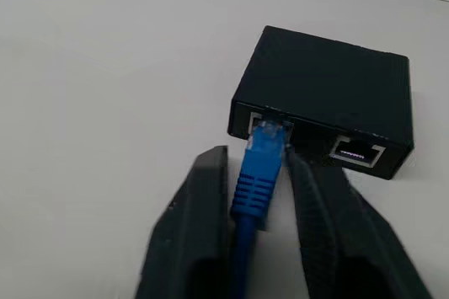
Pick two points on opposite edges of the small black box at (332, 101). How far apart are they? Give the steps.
Physical size ≈ 6.0 cm
Edges: (241, 79), (411, 121)
Size in the image = sqrt((411 - 241)^2 + (121 - 79)^2) = 175 px
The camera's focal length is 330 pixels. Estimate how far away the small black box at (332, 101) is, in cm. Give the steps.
Distance from the camera = focal length * physical size / size in the image = 330 * 6.0 / 175 = 11.3 cm
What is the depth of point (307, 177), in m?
0.079
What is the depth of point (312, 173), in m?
0.077
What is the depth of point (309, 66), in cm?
11.7
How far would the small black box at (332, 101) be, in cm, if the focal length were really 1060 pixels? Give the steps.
Distance from the camera = focal length * physical size / size in the image = 1060 * 6.0 / 175 = 36.3 cm
